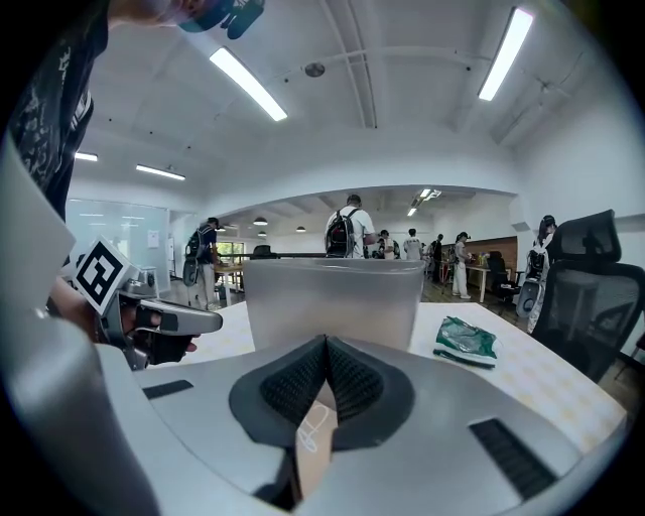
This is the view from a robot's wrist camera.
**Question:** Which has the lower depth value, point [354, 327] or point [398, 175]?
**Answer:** point [354, 327]

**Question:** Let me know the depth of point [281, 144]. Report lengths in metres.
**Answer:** 3.0 m

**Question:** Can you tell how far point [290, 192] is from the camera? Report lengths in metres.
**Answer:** 3.3 m

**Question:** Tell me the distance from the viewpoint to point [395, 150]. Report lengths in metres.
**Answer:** 2.5 m

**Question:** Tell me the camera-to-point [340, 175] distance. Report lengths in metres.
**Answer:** 2.9 m

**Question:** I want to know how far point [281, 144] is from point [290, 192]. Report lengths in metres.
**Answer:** 1.2 m

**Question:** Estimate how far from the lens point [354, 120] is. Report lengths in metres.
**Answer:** 2.5 m

